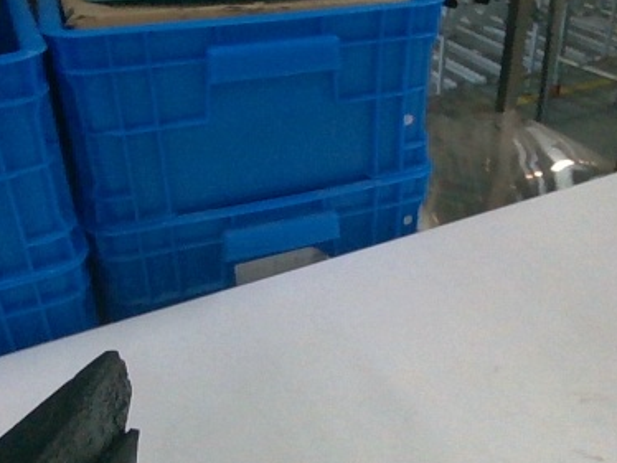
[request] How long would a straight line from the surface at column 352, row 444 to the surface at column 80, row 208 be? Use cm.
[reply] about 28.8 centimeters
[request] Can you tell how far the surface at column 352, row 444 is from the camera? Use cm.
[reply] about 41.0 centimeters
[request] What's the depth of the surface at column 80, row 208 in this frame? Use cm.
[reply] about 54.2 centimeters
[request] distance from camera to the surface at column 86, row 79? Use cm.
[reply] about 48.1 centimeters
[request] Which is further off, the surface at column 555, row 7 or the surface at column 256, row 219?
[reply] the surface at column 555, row 7
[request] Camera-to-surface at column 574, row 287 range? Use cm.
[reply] about 54.2 centimeters
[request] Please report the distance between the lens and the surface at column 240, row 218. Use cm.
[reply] about 57.4 centimeters
